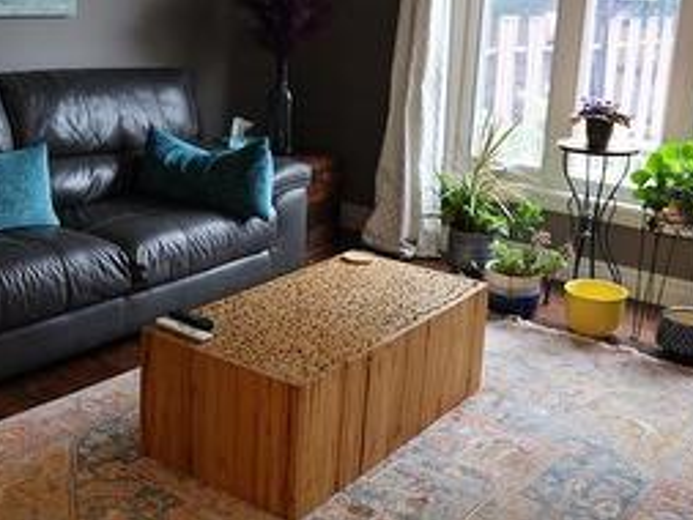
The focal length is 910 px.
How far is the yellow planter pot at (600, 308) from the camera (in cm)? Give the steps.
Edges: (563, 294), (629, 294)
Physical size ~ 26.8 cm
Apparent size = 629 - 563 = 66 px
Distance = focal length * physical size / apparent size = 910 * 26.8 / 66 = 369.5 cm
